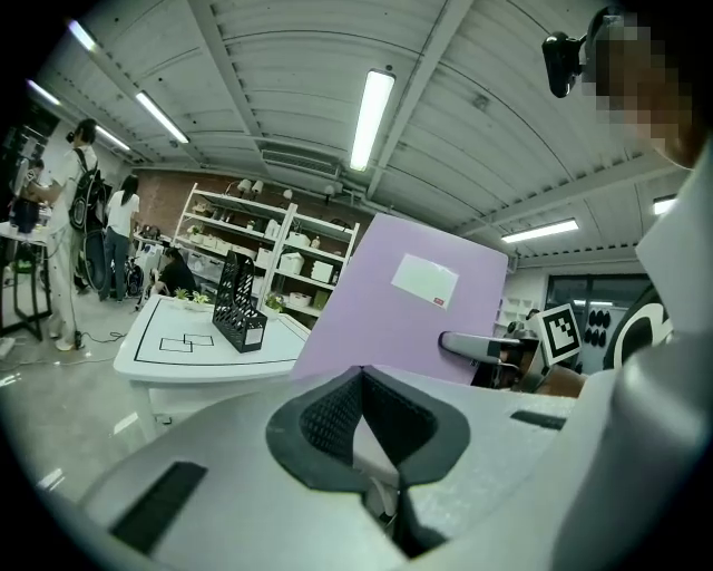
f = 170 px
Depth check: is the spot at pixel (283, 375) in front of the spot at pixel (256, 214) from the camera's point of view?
Yes
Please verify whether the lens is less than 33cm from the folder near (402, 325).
Yes
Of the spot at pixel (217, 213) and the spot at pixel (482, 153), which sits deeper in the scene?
The spot at pixel (217, 213)
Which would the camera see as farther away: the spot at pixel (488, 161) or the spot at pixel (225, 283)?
The spot at pixel (488, 161)
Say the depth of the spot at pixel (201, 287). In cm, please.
Around 205cm
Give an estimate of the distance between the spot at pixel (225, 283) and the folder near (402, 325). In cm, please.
Around 67cm
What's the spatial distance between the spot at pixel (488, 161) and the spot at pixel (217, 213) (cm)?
Around 410cm
